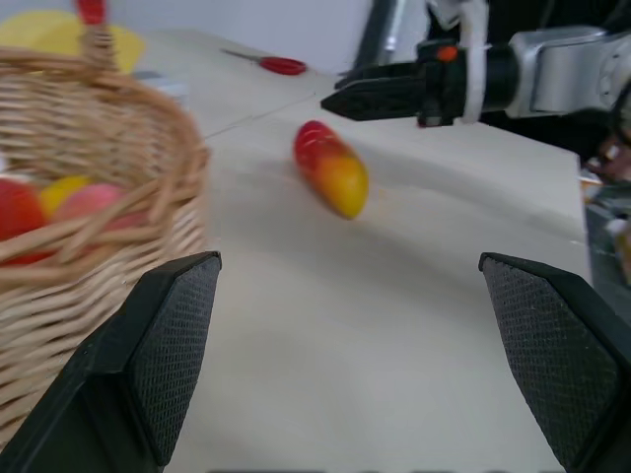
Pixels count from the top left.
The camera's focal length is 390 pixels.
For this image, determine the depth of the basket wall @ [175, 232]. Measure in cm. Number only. 15.5
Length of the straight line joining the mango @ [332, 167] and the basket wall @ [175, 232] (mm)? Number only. 192
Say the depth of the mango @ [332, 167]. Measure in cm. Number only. 32.4
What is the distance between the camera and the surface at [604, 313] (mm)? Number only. 66
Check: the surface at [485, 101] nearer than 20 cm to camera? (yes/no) no
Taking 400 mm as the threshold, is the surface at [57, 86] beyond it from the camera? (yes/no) no
